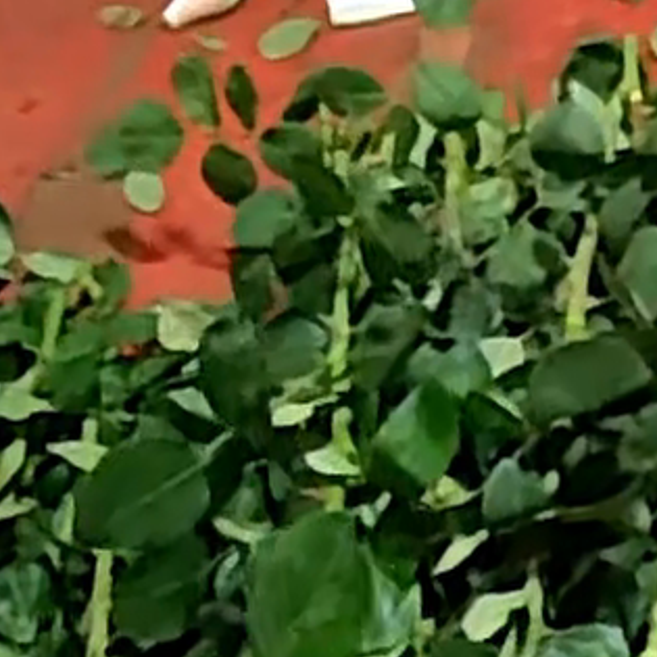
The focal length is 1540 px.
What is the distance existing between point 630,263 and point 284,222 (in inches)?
6.68

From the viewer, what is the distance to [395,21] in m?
1.057

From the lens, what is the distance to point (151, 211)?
3.053 ft

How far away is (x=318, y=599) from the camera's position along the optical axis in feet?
1.376

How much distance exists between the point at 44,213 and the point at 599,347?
506mm

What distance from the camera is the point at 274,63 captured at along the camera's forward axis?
3.408 ft

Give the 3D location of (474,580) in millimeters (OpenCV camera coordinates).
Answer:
(50, 86, 529)

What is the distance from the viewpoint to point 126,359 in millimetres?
788

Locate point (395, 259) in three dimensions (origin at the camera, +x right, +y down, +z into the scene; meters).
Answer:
(0.026, -0.027, 0.599)

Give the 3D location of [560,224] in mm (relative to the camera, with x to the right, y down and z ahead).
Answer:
(106, -48, 700)

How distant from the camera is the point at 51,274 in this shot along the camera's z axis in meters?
0.876

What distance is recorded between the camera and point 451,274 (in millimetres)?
579

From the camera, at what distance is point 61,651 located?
627mm

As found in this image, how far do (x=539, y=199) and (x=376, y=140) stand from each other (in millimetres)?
97

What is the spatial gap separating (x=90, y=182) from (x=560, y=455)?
49.6 cm

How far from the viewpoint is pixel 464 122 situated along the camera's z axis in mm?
782
